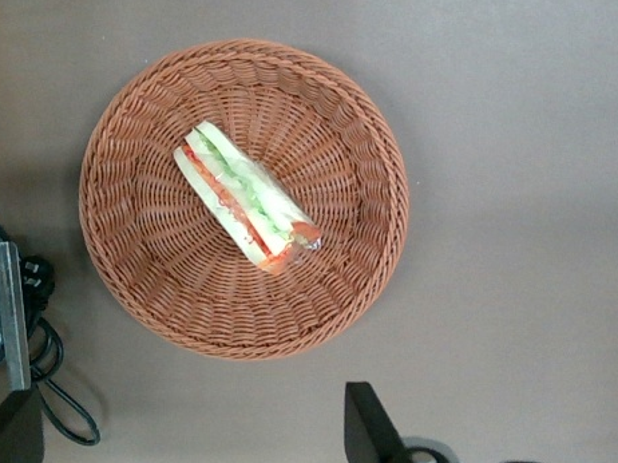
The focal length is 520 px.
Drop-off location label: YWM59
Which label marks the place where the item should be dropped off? YWM59
Looking at this photo, what's the depth of the basket @ x=351, y=277? Roughly 50.1 cm from the viewpoint.
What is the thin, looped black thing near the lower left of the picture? A black cable
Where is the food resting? The sandwich is in the round wicker basket.
Camera-to-sandwich @ x=244, y=197 range? The sandwich @ x=244, y=197 sits about 40.7 cm away.
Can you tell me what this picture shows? A view from above of a wrapped sandwich in a round brown wicker basket on a grey surface, with a black cable and some dark equipment at the edges.
How far off is point x=428, y=428 from whoever took this picture? Approximately 59.7 cm.
